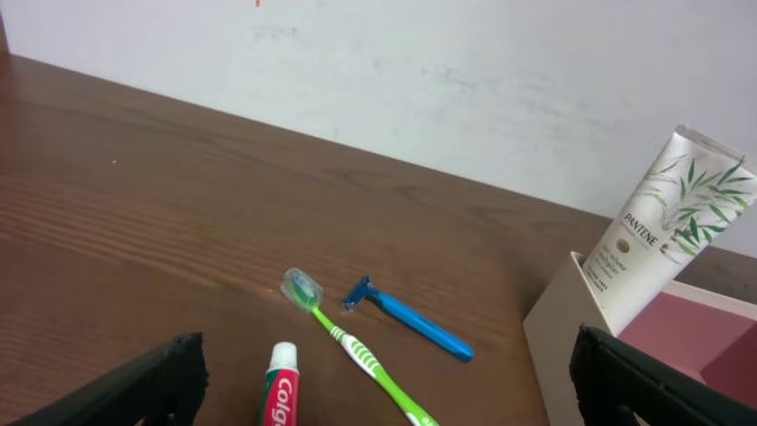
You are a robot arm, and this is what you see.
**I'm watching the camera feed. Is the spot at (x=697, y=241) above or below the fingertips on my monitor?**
In the picture, the spot at (x=697, y=241) is above the fingertips.

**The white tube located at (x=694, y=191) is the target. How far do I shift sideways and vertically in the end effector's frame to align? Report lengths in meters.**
In gripper coordinates, pointing the fingers straight at the white tube located at (x=694, y=191) calls for a shift of 0.199 m to the right and 0.021 m down.

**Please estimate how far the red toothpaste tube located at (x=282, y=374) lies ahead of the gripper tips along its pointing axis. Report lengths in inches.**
About 3.9 in, forward only.

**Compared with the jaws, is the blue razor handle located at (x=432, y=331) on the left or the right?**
Right, judging by the image.

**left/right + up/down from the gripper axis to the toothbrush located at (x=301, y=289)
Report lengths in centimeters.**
To line the gripper up with the toothbrush located at (x=301, y=289) in its own frame, it should move 6.6 cm to the left and 12.1 cm down.

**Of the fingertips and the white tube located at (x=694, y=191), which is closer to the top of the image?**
The white tube located at (x=694, y=191) is nearer the top of the image than the fingertips.

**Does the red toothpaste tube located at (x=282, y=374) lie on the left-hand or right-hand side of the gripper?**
Left.

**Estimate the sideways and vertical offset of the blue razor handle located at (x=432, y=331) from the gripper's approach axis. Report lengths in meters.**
Shift 0.042 m to the right and 0.155 m down.

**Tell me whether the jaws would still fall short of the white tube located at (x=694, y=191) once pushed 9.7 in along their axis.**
No.

